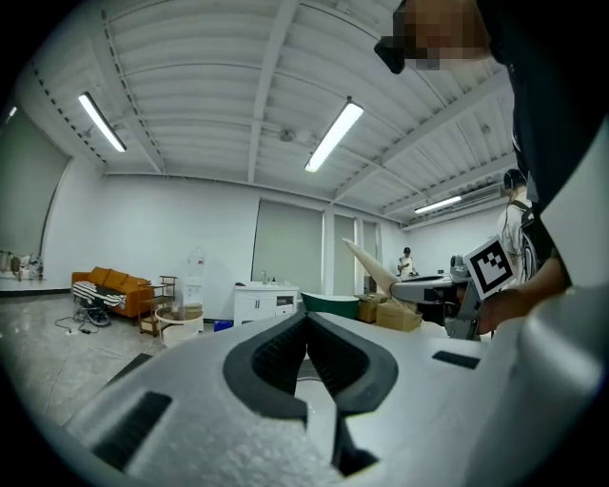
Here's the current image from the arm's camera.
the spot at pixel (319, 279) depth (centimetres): 330.9
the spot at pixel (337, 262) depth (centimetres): 355.3
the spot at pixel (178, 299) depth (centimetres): 202.2
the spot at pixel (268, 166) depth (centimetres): 255.4
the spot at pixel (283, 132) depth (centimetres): 140.5
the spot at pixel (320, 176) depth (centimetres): 282.6
